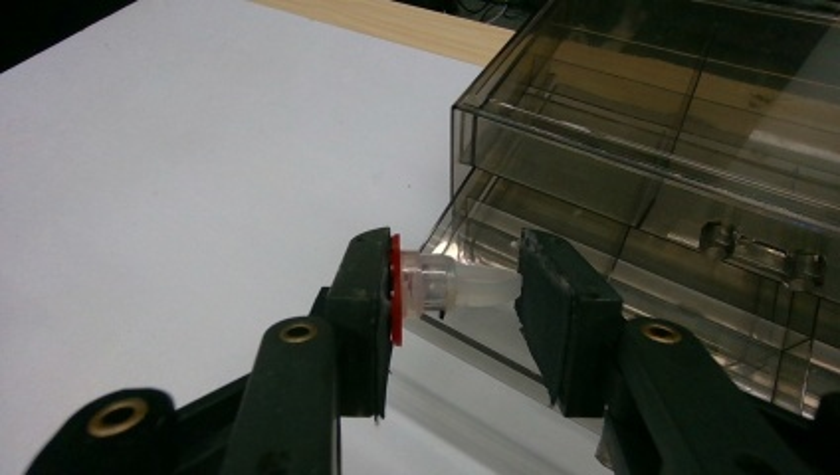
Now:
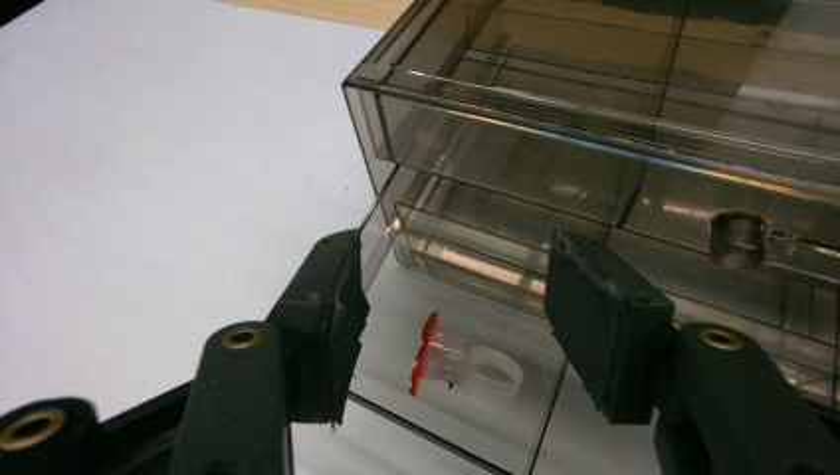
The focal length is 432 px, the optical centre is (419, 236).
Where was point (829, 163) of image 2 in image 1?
[779, 193]
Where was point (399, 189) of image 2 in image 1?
[471, 185]
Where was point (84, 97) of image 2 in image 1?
[180, 86]
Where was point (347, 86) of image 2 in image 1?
[455, 108]
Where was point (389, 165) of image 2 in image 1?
[467, 167]
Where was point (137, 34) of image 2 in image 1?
[224, 36]
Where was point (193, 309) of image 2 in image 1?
[281, 269]
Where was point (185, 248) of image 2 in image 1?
[272, 220]
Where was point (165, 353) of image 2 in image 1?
[259, 301]
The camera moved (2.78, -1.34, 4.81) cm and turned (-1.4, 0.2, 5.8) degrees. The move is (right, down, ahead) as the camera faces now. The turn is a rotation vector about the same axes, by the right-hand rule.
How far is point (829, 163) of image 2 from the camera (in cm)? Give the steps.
Match in image 1: (779, 193)
Lens distortion: small
Corrected for the turn = (779, 193) rotated by (1.4, -0.2, -5.8) degrees = (771, 146)
Shift in x = 771 - 829 = -58 px
Pixels from centre = 771 - 419 = 352 px
Depth = (focal length * move right - pixels from centre * move ahead) / shift = (432 * 2.78 - 352 * 4.81) / (-58) = (1200.96 - 1693.12) / (-58) = -492.16 / (-58) = 8.5 cm
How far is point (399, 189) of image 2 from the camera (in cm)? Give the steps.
Match in image 1: (471, 185)
Lens distortion: small
Corrected for the turn = (471, 185) rotated by (1.4, -0.2, -5.8) degrees = (464, 169)
Shift in x = 464 - 399 = 65 px
Pixels from centre = 464 - 419 = 45 px
Depth = (focal length * move right - pixels from centre * move ahead) / shift = (432 * 2.78 - 45 * 4.81) / 65 = (1200.96 - 216.45) / 65 = 984.51 / 65 = 15.1 cm
